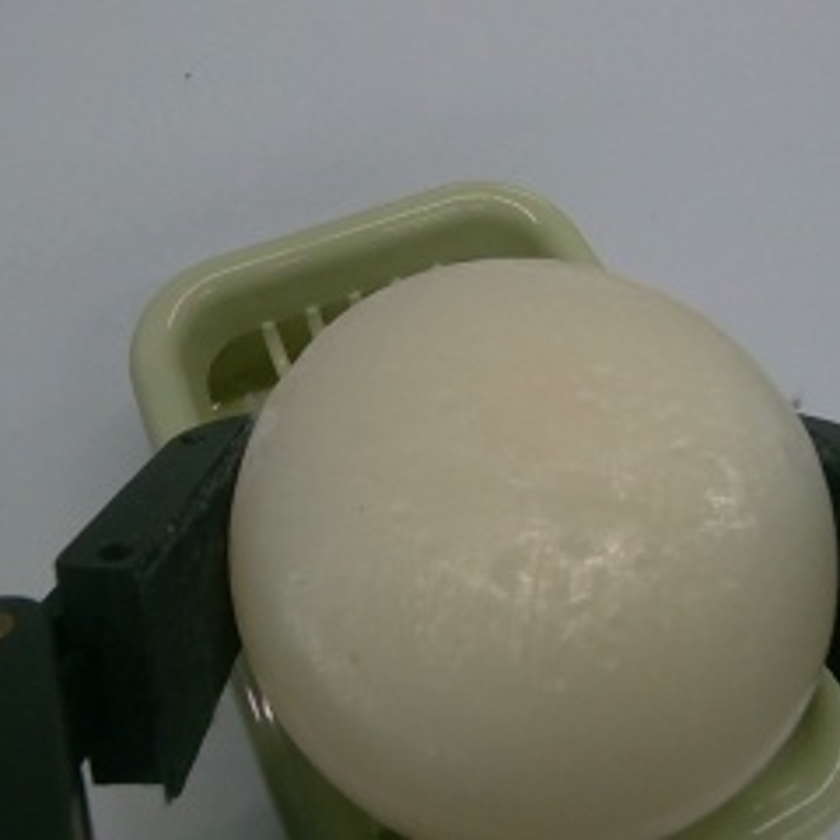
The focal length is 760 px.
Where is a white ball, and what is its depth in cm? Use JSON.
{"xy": [533, 523], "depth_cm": 6.9}
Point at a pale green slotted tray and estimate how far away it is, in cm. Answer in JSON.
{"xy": [239, 313], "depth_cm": 13.7}
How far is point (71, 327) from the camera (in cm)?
16.3
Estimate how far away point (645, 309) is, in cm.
8.3
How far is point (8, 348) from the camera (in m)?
0.160
